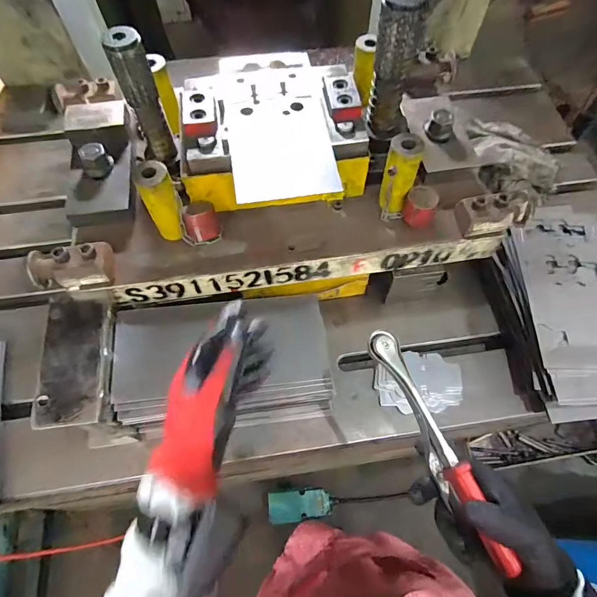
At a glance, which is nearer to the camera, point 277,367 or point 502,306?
point 277,367

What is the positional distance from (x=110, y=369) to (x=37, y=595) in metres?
1.236

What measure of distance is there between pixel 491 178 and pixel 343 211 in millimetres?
363

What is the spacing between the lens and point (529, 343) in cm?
53.9

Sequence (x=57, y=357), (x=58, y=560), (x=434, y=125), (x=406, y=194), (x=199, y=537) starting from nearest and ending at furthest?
(x=199, y=537) → (x=57, y=357) → (x=406, y=194) → (x=434, y=125) → (x=58, y=560)

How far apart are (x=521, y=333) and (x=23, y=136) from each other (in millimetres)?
1020

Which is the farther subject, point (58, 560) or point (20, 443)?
point (58, 560)

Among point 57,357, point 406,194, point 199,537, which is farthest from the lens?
point 406,194

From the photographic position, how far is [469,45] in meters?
0.906

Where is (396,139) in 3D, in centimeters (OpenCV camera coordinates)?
(11.8, -18.5, 47.8)

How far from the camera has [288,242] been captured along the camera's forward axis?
536mm

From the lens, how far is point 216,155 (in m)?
0.488

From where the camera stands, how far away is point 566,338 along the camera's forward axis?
525mm

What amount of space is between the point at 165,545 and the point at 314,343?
0.285m

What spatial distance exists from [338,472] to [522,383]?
821mm

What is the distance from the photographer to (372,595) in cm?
39.5

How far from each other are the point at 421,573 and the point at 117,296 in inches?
20.74

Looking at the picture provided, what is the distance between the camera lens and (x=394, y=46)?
459 mm

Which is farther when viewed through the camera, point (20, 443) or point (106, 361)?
point (20, 443)

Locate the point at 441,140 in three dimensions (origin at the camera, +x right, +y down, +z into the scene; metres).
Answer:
(0.207, -0.224, 0.579)

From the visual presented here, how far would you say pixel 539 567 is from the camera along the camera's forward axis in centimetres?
27.5

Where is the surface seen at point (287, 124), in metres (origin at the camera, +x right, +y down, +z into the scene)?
(-0.012, -0.216, 0.515)

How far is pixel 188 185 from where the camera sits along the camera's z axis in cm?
51.5
